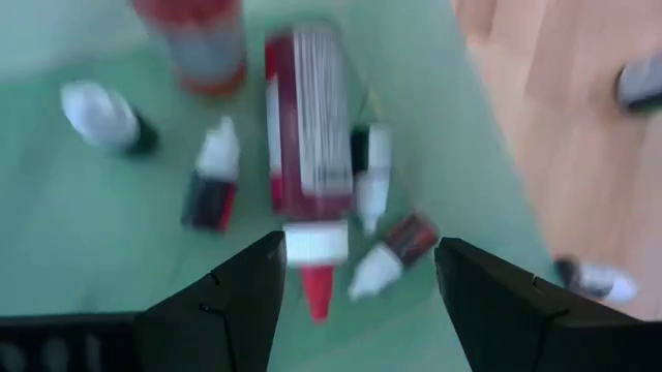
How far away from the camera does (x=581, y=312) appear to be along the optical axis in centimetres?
6.1

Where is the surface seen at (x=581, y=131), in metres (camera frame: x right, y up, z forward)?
(0.152, 0.035, 0.204)

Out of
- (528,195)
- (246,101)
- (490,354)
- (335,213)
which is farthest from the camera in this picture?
(528,195)

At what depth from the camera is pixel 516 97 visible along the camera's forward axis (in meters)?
0.196

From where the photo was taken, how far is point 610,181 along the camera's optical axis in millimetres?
205

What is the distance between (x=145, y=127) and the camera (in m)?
0.140

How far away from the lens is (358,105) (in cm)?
17.4

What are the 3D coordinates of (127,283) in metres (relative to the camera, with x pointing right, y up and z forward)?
(-0.089, -0.041, 0.144)

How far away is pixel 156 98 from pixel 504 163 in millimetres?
185

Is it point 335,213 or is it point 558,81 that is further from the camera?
point 558,81

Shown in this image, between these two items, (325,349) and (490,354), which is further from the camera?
(325,349)

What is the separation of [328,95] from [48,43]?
5.02 inches

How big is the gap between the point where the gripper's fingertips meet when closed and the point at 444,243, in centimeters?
2.5

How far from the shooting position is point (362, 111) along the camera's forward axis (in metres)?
0.174

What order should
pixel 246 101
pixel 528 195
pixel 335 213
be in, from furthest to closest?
pixel 528 195 > pixel 246 101 > pixel 335 213

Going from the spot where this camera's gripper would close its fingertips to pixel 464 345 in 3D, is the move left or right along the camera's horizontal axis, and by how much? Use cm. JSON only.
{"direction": "right", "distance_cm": 2.5}

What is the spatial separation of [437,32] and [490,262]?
5.97 inches

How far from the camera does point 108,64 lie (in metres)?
0.150

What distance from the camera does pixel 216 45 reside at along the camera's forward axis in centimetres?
11.4

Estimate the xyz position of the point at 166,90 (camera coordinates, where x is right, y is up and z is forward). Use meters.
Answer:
(-0.078, 0.046, 0.154)

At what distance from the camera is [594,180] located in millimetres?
202

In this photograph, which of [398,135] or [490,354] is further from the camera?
[398,135]

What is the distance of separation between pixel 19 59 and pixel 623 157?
1.071ft

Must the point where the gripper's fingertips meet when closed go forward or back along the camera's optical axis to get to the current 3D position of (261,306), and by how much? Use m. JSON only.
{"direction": "back", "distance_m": 0.032}

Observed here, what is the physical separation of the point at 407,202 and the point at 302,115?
0.075 m

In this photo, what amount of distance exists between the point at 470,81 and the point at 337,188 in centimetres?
11.3

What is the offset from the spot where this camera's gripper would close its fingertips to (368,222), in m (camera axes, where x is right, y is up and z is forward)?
(0.006, 0.003, 0.048)
